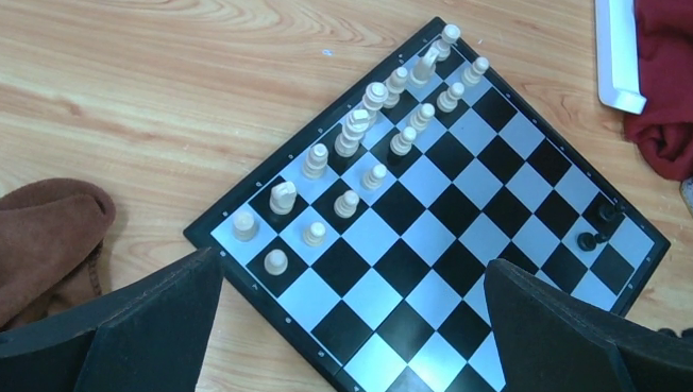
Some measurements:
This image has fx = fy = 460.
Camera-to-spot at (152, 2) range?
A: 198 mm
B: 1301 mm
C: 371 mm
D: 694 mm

C

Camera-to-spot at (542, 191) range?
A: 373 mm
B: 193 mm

A

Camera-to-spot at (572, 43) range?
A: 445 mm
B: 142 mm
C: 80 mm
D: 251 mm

A

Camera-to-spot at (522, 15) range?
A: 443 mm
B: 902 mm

A

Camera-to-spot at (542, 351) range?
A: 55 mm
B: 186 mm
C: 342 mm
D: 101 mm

D

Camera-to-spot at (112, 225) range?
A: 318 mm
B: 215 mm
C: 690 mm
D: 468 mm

A

